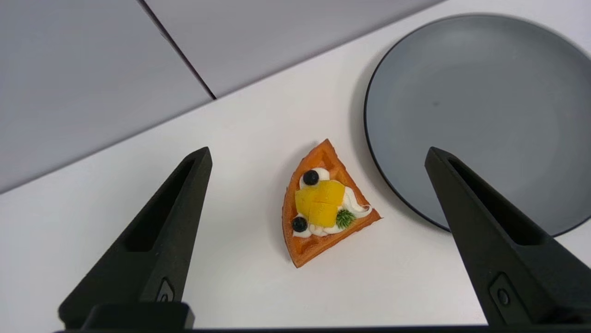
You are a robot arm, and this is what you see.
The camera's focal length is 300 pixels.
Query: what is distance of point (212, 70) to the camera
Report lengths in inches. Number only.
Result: 11.3
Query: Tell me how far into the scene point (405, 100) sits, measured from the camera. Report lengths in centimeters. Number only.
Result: 29.3
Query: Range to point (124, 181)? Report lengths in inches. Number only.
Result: 12.3
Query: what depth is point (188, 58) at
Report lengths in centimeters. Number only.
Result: 26.1
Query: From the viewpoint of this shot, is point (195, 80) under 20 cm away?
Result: No.
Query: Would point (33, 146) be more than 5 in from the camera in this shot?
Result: Yes.
